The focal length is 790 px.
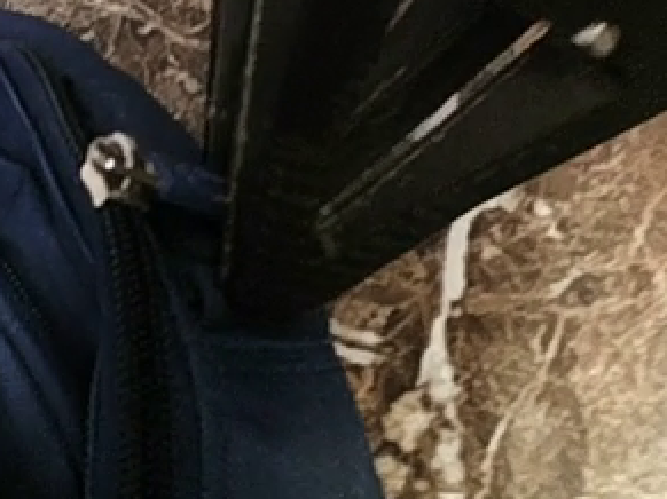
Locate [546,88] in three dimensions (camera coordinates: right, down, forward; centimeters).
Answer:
(2.9, -2.1, 10.2)

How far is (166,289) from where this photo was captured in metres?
0.111

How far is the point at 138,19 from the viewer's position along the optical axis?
261 mm

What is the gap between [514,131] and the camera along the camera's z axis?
10.5 centimetres

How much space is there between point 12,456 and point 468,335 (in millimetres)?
114

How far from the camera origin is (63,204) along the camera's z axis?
0.136 m

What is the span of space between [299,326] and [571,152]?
0.052 metres

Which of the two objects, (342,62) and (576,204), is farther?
(576,204)

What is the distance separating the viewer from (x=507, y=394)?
0.183 meters

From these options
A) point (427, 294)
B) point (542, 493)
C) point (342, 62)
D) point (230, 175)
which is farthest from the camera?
point (427, 294)

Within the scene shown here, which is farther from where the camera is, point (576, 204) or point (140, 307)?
point (576, 204)

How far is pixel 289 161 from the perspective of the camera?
0.102m

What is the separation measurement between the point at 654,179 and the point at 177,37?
0.522ft

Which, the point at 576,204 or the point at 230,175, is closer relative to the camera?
the point at 230,175

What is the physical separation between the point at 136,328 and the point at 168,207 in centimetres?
2.0

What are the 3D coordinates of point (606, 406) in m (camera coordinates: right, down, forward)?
(0.065, 0.038, 0.178)

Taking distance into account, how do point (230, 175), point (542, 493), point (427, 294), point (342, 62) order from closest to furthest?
point (342, 62), point (230, 175), point (542, 493), point (427, 294)

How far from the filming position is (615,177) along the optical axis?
0.680 feet

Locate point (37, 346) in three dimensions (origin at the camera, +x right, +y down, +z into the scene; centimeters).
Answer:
(-4.8, 1.7, 12.4)

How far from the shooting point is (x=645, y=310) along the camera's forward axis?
0.618 ft

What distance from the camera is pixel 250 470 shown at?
11.7 cm

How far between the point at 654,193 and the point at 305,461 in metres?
0.129
